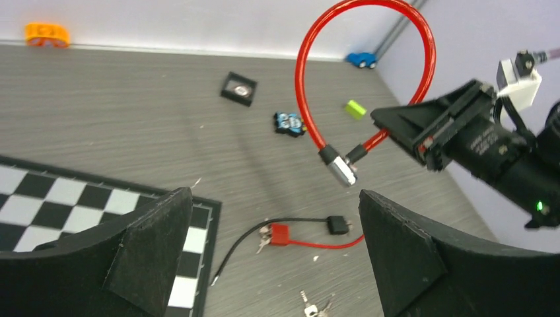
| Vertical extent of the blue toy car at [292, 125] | 2.0cm |
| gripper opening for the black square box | 6.9cm |
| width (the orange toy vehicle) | 3.9cm |
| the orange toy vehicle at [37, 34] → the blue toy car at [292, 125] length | 49.5cm |
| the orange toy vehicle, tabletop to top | 2.4cm |
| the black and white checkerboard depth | 36.2cm |
